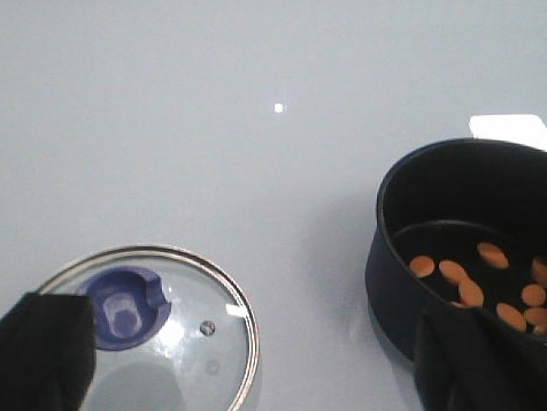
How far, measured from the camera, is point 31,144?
0.525 meters

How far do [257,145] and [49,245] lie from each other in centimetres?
20.8

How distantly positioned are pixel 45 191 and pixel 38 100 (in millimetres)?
135

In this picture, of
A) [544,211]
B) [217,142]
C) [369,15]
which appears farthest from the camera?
[369,15]

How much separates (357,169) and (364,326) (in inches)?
6.51

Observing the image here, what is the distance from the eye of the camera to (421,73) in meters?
0.638

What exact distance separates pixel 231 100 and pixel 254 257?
209 mm

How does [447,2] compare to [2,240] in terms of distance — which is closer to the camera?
[2,240]

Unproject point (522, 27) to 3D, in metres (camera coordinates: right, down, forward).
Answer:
(0.312, -0.223, 0.719)

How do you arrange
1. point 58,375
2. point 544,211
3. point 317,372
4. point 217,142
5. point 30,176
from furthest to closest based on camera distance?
point 217,142
point 30,176
point 544,211
point 317,372
point 58,375

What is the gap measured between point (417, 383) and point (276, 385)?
0.914ft

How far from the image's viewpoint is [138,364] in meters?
0.377

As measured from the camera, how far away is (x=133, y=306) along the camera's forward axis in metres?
0.350

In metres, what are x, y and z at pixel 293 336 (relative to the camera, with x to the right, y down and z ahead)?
(0.014, 0.093, 0.398)

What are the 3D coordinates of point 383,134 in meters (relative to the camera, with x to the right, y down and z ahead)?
(0.108, -0.070, 0.558)

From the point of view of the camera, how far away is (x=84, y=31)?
2.196 feet

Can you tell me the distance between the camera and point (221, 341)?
1.288ft

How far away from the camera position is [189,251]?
439mm

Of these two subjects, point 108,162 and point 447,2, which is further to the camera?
point 447,2

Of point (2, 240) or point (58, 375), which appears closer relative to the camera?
point (58, 375)

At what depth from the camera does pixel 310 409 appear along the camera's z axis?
1.192 ft

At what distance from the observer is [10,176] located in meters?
0.495

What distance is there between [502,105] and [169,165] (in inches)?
13.92
